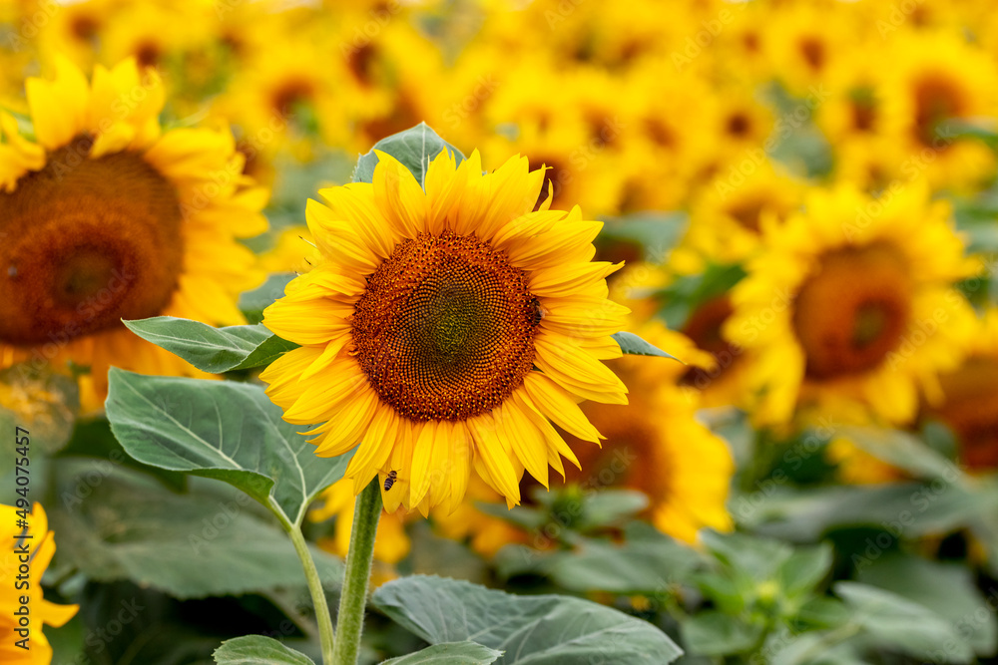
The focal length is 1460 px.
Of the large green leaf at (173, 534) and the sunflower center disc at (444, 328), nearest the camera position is the sunflower center disc.
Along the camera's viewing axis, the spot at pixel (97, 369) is 103.5 cm out.
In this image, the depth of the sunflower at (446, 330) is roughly 76.3 cm.
